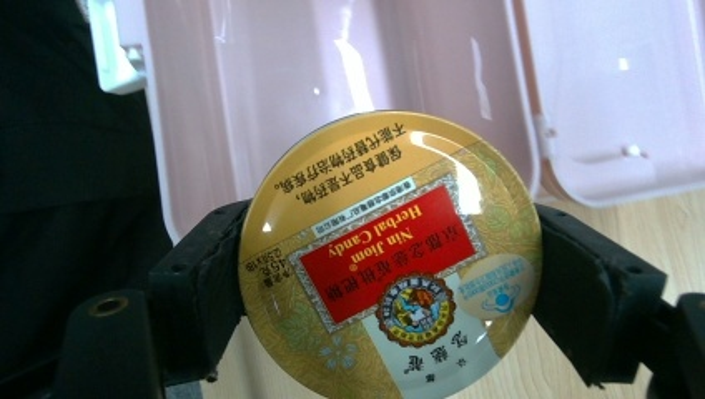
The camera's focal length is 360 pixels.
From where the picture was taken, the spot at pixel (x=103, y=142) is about 27.1 centimetres away.
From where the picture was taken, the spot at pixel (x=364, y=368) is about 8.0 centimetres away.
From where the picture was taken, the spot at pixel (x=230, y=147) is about 26.6 centimetres away.
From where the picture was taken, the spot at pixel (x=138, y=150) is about 29.0 centimetres away.
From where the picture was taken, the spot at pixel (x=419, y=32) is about 28.4 centimetres away.
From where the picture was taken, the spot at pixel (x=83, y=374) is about 4.9 centimetres away.
